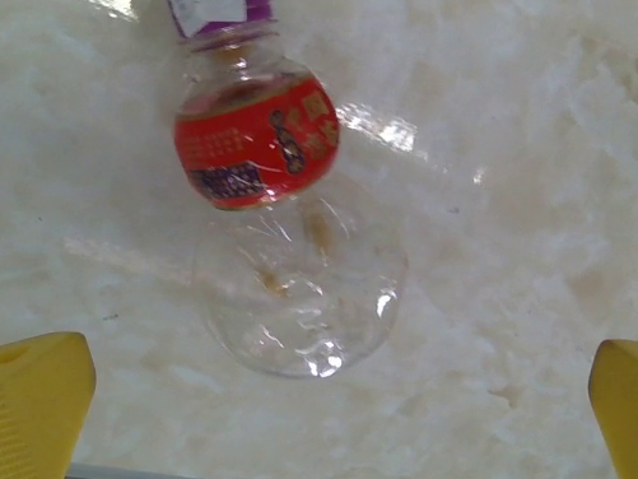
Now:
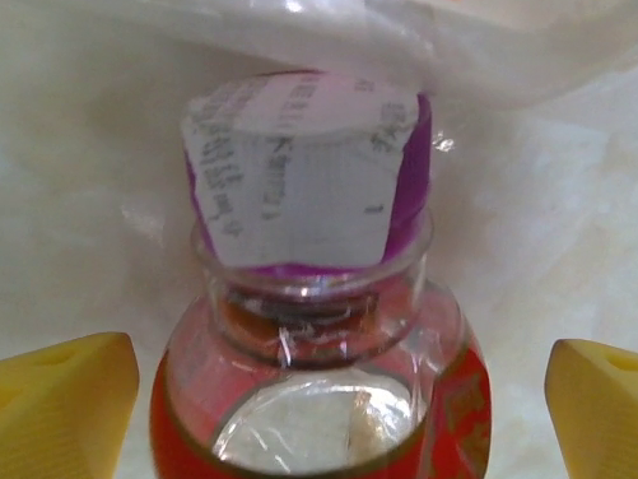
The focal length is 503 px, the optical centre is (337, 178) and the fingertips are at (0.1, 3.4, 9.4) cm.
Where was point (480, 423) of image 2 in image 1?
[329, 121]
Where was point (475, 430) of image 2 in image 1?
[327, 124]
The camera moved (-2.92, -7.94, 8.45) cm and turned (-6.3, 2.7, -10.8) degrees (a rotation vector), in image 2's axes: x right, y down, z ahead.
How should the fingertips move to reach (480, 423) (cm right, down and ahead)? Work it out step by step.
Match in image 1: (329, 121)
Lens distortion: small
Without the rotation = (329, 121) rotated by (6.3, -2.7, 10.8) degrees = (321, 61)
Disparity in y = 61 - 423 = -362 px
Pixels from centre = 61 - 178 = -117 px
Depth = (focal length · move down - pixels from centre · move ahead) / disparity = (503 · (-7.94) - (-117) · 8.45) / (-362) = (-3993.82 - (-988.65)) / (-362) = -3005.17 / (-362) = 8.3 cm
Right of the camera = (x - centre x) · depth / focal length = (480 - 337) · 8.3 / 503 = 2.4 cm
Down from the camera = (y - centre y) · depth / focal length = (423 - 178) · 8.3 / 503 = 4.0 cm
Offset = (right, down, depth) - fingertips = (2.4, 4.0, 8.3) - (0.1, 3.4, 9.4) = (2.3, 0.6, -1.1) cm
If I closed now, would that point be between the fingertips? maybe
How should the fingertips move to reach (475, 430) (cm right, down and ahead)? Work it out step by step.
Match in image 1: (327, 124)
Lens distortion: small
Without the rotation = (327, 124) rotated by (6.3, -2.7, 10.8) degrees = (319, 64)
Disparity in y = 64 - 430 = -366 px
Pixels from centre = 64 - 178 = -114 px
Depth = (focal length · move down - pixels from centre · move ahead) / disparity = (503 · (-7.94) - (-114) · 8.45) / (-366) = (-3993.82 - (-963.3)) / (-366) = -3030.52 / (-366) = 8.3 cm
Right of the camera = (x - centre x) · depth / focal length = (475 - 337) · 8.3 / 503 = 2.3 cm
Down from the camera = (y - centre y) · depth / focal length = (430 - 178) · 8.3 / 503 = 4.2 cm
Offset = (right, down, depth) - fingertips = (2.3, 4.2, 8.3) - (0.1, 3.4, 9.4) = (2.2, 0.8, -1.1) cm
If I closed now, would that point be between the fingertips? maybe
